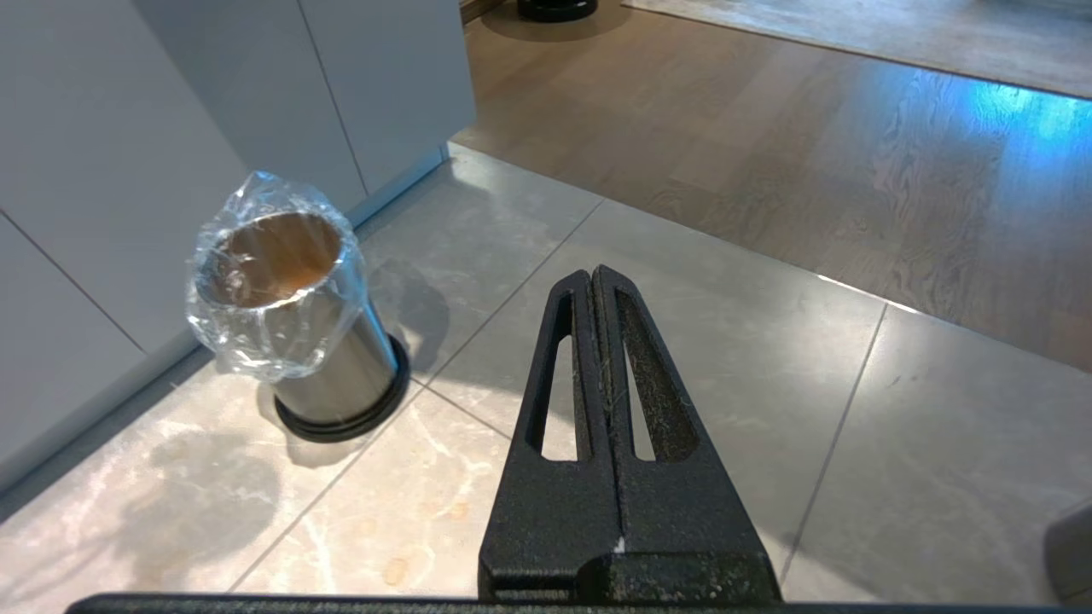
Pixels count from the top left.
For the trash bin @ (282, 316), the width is 20.8 cm.
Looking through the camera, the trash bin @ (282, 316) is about 66.3 cm away.
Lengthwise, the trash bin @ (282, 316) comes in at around 37.7 cm.
